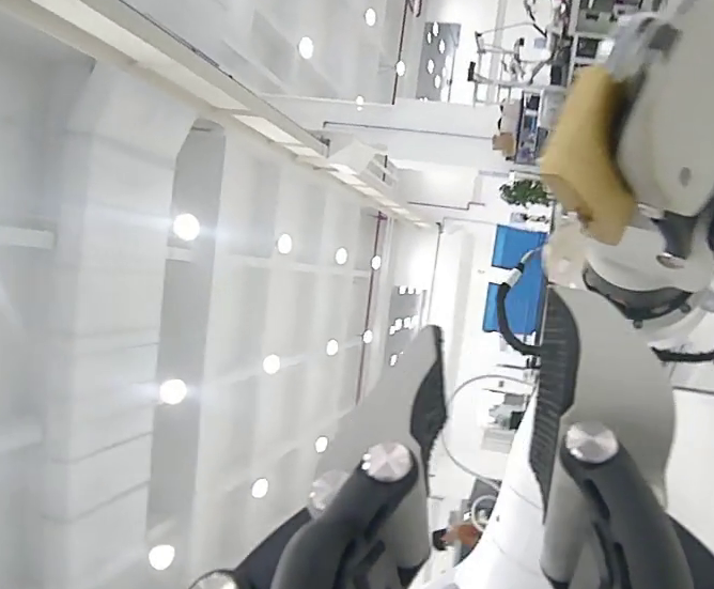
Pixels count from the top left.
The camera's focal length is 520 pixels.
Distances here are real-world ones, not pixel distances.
Euclidean the spot at 286,40–the spot at 592,346 = 5.12 m
Distance (the spot at 331,159, the spot at 262,476) = 3.12 m
the spot at 286,40 depth estimate = 4.67 m
